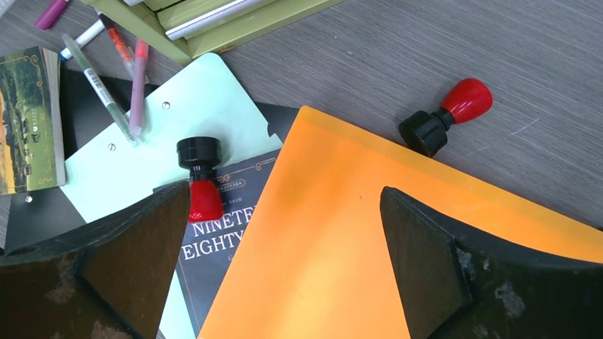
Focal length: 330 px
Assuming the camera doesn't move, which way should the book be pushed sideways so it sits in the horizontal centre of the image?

right

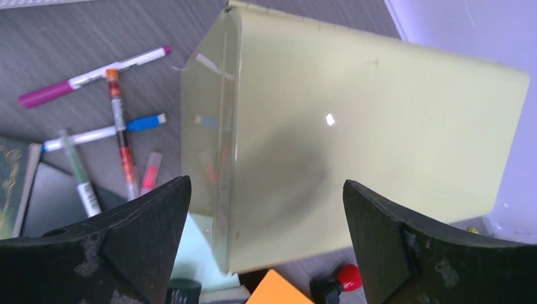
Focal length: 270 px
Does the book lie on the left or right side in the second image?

left

